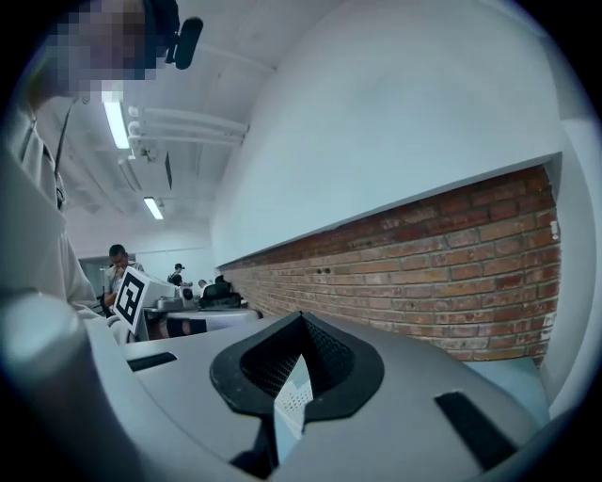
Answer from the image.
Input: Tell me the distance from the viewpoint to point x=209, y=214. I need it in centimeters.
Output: 399.8 cm.
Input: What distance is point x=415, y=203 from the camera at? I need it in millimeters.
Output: 451 mm.
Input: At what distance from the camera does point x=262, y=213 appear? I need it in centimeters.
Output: 108.5 cm.
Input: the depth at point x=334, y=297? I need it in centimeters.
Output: 79.4 cm.
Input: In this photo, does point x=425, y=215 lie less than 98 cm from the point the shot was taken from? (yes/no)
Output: Yes.
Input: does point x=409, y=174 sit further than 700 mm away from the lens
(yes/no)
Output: No.
